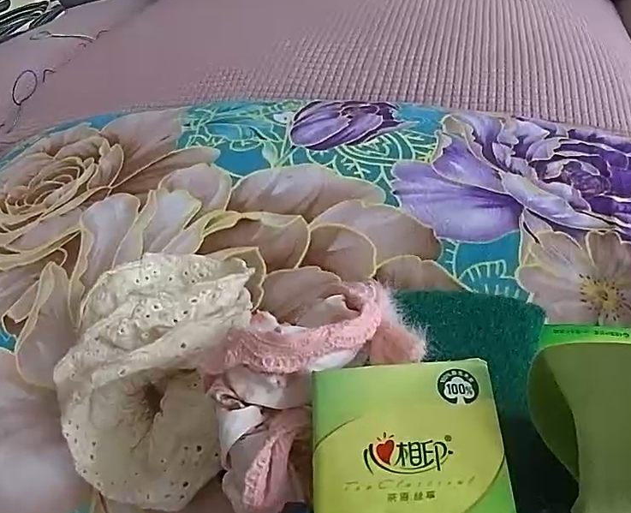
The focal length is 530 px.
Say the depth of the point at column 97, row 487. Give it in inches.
7 inches

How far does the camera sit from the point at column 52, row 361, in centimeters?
24 centimeters

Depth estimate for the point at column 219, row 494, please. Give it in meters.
0.19 meters

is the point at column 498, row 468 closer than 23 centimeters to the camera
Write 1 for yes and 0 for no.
1

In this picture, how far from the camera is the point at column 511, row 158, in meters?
0.30 meters

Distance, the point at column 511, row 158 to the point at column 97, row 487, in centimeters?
28 centimeters

